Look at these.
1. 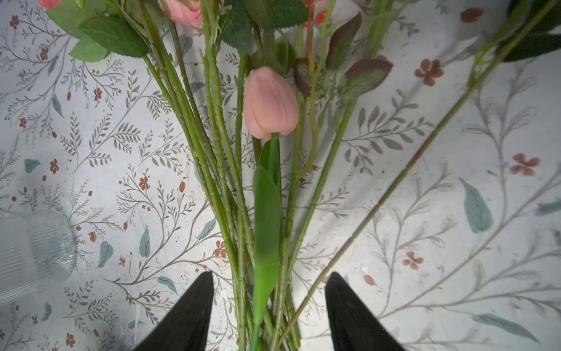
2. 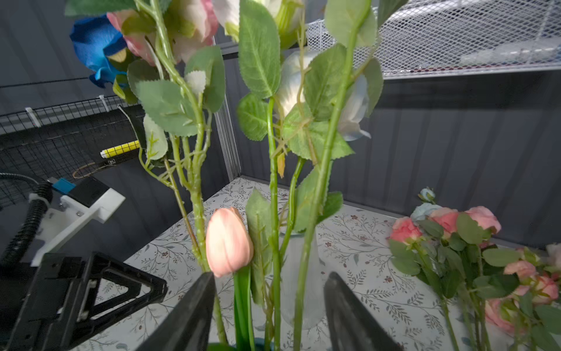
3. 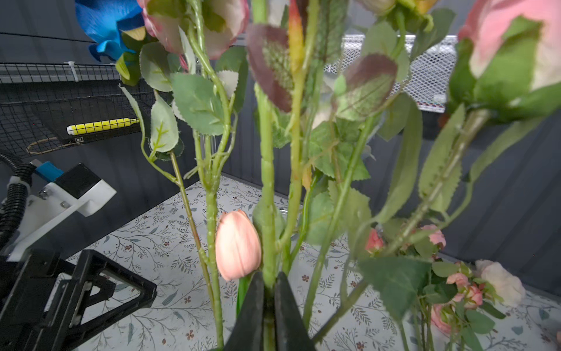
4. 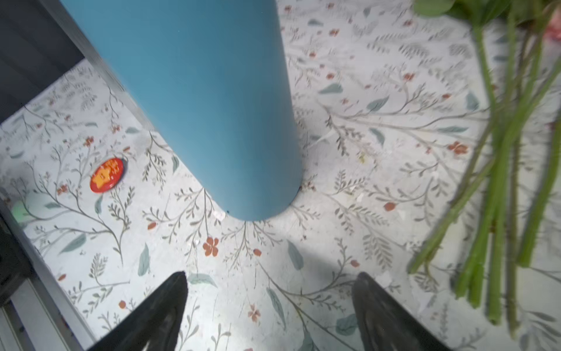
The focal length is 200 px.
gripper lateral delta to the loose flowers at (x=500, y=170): right: 20.5 cm
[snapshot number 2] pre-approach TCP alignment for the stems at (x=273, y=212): right: 0.4 cm, then up: 0.1 cm
